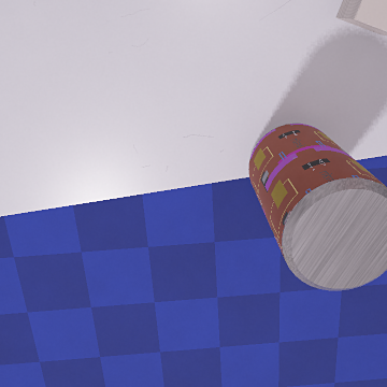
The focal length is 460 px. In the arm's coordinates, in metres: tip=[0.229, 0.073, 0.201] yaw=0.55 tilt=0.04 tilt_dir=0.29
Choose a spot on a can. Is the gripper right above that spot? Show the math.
Can: pixel (326, 209)
Where the gripper would land: (194, 88)
Offset right in the image ≈ 0.060 m
Offset up in the image ≈ -0.039 m
Image right, in the arm's axes = (cos(yaw), sin(yaw)) = (cos(0.55), sin(0.55)) = (0.853, 0.523)
Image up, in the arm's axes = (-sin(yaw), cos(yaw)) = (-0.523, 0.853)
Move = offset right × image right + offset up × image up = 0.060 × (0.853, 0.523) + (-0.039) × (-0.523, 0.853) = (0.072, -0.002) m
New position = tip + move = (0.229, 0.073) + (0.072, -0.002) = (0.301, 0.071) m
Length of the move = √(0.072² + (-0.002)²) = 0.072 m
Lined up (within 0.02 m)? 0.072 ≥ 0.02, so no
